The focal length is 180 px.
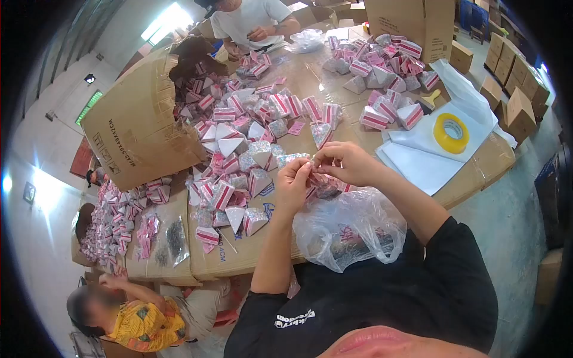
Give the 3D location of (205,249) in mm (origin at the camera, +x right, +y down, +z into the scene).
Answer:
(-324, 226, 620)

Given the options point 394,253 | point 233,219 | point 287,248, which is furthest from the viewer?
point 233,219

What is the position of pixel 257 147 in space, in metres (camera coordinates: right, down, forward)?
(-0.103, -0.132, 0.557)

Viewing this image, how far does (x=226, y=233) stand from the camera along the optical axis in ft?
2.045

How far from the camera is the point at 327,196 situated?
0.504 m

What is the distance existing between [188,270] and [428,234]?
0.828 m

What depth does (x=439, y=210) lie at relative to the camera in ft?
0.966

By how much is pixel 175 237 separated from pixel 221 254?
29.5 cm

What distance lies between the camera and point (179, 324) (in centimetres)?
59.4

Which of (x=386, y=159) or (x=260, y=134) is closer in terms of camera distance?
(x=386, y=159)

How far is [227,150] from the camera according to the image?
0.573 m

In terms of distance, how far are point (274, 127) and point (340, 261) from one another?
0.486m

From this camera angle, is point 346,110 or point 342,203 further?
point 346,110

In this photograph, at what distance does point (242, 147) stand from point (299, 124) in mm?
226

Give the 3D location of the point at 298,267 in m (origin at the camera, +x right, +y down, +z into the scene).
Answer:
(0.030, 0.313, 0.693)

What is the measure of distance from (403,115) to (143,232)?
4.347ft

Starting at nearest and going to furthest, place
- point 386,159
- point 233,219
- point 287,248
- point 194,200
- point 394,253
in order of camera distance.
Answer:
point 394,253 < point 287,248 < point 386,159 < point 233,219 < point 194,200

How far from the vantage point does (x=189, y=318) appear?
0.672 meters

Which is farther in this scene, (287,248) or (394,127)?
(394,127)

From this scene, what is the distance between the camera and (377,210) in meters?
0.369

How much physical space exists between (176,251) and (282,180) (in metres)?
0.651

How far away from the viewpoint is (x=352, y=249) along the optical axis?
0.414 metres

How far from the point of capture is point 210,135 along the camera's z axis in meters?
0.594
